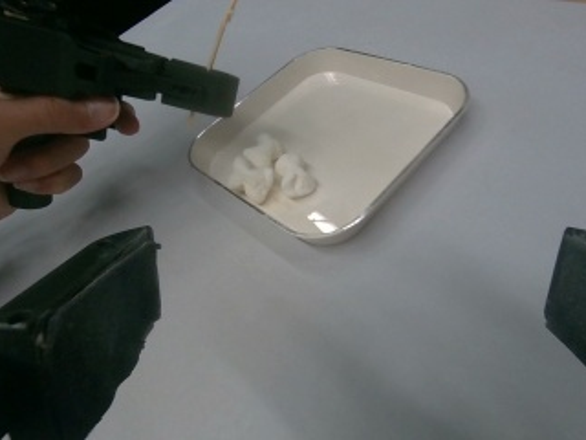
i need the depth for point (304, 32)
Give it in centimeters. Around 38.5 centimeters
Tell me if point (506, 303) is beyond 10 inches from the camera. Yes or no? No
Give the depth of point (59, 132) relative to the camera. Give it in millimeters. Around 212 millimeters
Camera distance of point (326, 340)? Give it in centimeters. Around 18.7 centimeters
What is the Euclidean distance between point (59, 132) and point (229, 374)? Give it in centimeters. Around 15.2 centimeters
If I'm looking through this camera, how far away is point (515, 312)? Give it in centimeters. Around 16.7 centimeters
